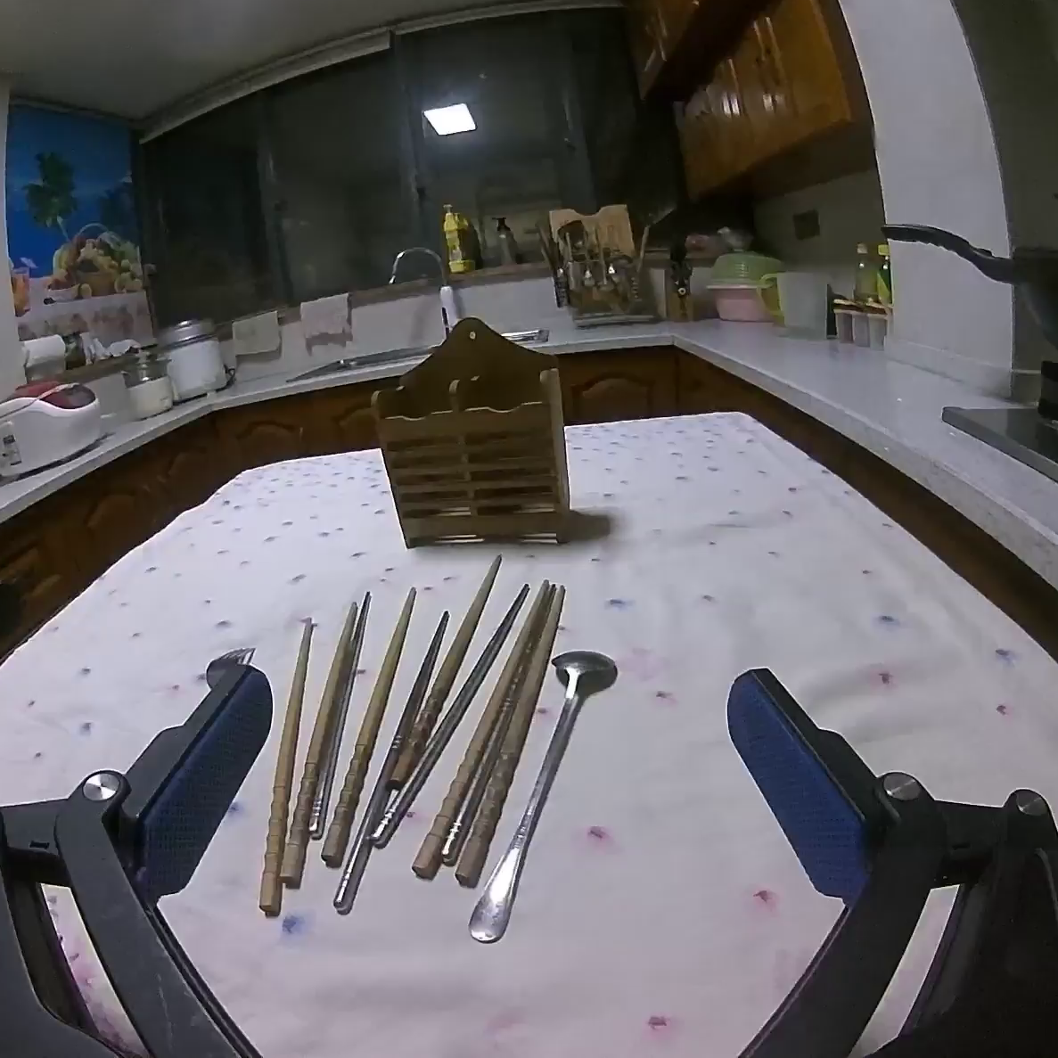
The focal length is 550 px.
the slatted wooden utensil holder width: 5.9 inches
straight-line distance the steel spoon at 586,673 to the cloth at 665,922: 6.1 inches
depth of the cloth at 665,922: 5.8 inches
